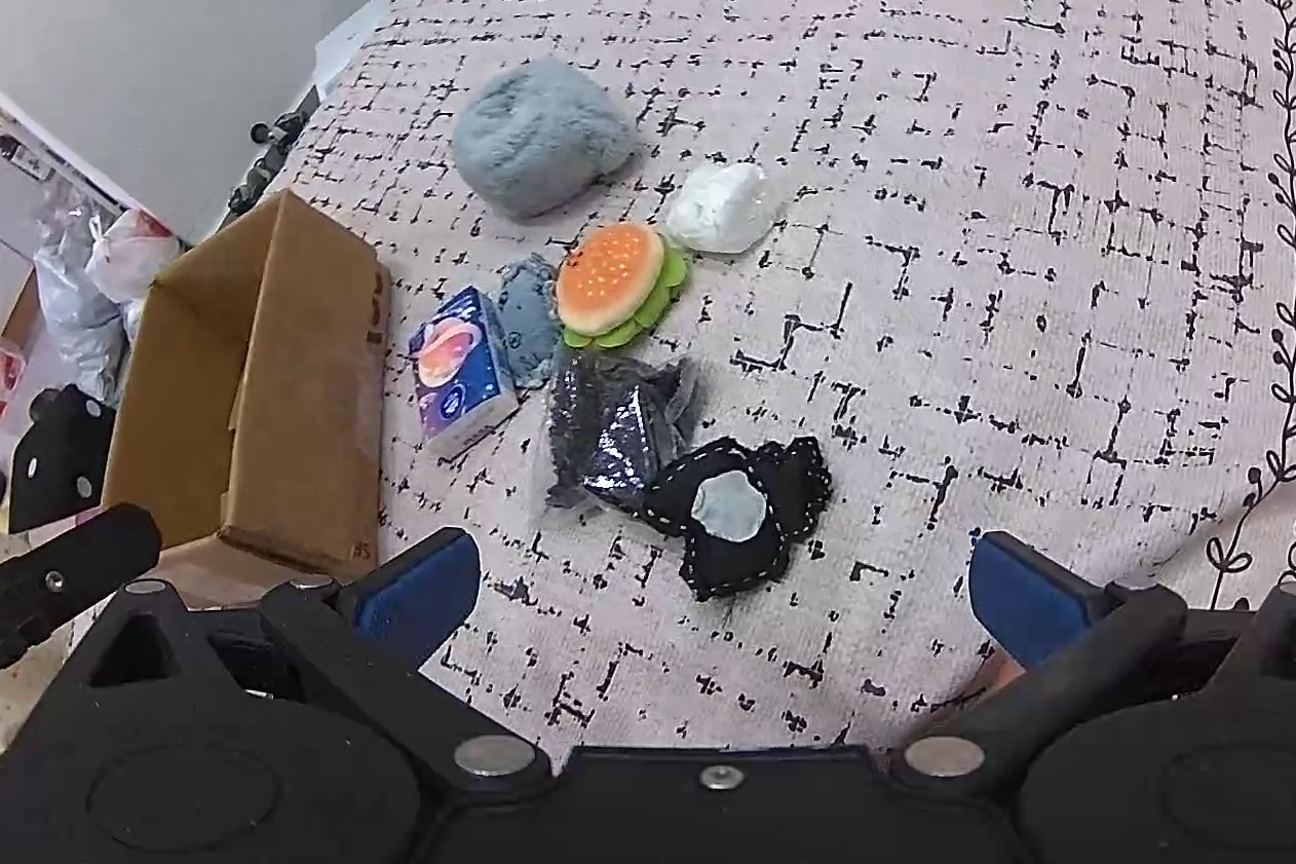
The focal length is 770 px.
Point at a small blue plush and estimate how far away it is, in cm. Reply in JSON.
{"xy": [542, 129], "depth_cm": 35.4}
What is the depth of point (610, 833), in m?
0.049
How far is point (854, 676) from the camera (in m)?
0.241
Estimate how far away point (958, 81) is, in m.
0.335
